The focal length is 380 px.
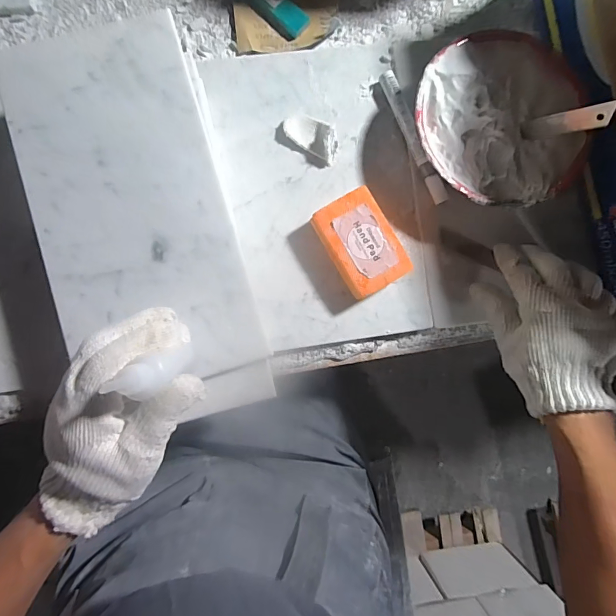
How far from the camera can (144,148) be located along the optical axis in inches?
11.59

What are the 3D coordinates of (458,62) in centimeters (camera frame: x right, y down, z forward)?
(13.8, -22.9, 34.2)

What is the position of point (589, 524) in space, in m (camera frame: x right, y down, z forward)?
(0.206, 0.157, 0.309)

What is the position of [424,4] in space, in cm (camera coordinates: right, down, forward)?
(12.9, -34.1, 40.5)

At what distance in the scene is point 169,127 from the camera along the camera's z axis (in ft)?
0.971

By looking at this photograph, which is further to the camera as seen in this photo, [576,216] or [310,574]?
[576,216]

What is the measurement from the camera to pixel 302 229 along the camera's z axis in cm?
37.6

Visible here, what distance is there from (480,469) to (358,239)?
3.646 ft

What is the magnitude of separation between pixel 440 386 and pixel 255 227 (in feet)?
3.334

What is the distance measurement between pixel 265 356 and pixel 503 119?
30.7 centimetres

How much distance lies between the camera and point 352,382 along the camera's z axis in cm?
118.6

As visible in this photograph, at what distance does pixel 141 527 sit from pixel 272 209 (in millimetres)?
340

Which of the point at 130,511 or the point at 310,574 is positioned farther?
the point at 130,511

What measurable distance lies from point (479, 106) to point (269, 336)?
0.290 metres

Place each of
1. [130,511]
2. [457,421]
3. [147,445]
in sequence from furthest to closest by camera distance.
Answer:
1. [457,421]
2. [130,511]
3. [147,445]

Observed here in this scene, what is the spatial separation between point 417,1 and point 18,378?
0.574 metres

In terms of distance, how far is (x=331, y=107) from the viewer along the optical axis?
0.381 metres

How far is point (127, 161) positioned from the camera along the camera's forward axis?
29.3 centimetres

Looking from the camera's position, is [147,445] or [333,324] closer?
[147,445]

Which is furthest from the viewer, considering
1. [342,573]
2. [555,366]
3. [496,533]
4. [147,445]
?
[496,533]

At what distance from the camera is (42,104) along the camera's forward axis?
0.927 ft

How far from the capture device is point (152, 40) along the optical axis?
0.290 metres

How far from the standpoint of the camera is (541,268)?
36.2 cm
